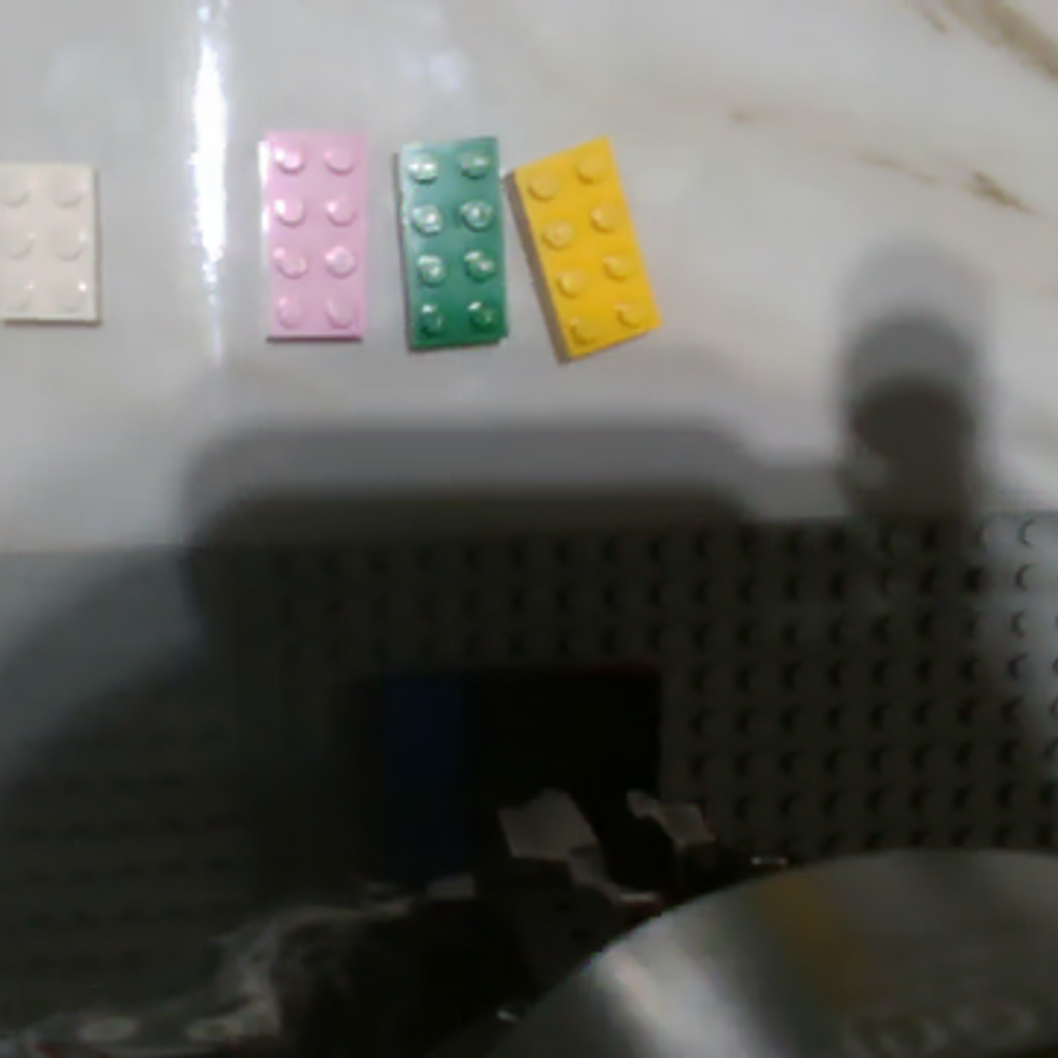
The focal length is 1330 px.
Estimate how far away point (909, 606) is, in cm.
23.6
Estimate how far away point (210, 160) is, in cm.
21.8
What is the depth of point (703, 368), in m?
0.228
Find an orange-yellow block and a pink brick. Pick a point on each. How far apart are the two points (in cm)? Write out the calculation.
Orange-yellow block: at (568, 192), depth ≈ 21.5 cm
Pink brick: at (315, 160), depth ≈ 21.3 cm
Gap across the image ≈ 4.1 cm
Depth gap = 21.5 − 21.3 = 0.2 cm
Total distance = √(gap across the image² + depth gap²) = √(4.1² + 0.2²) = 4.1 cm
